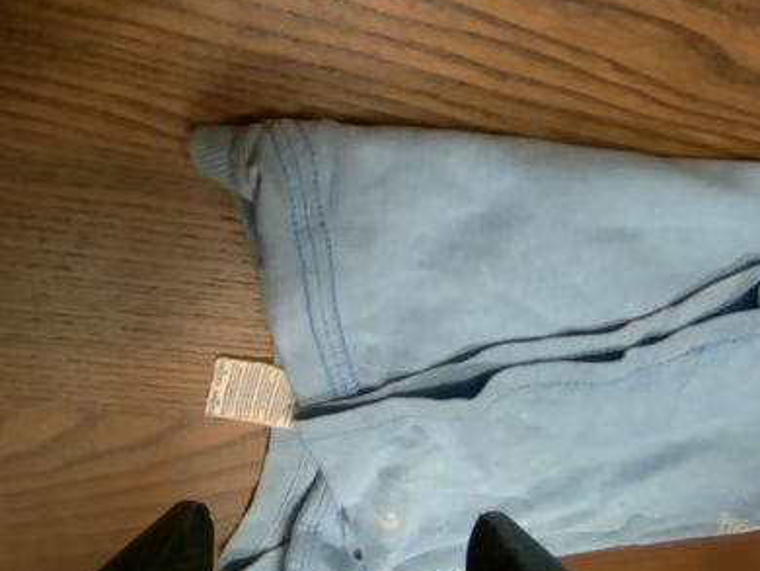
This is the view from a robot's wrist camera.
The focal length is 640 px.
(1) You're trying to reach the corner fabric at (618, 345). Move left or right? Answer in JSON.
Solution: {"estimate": "right"}
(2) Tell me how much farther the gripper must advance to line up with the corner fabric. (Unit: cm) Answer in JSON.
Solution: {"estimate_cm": 12.3}
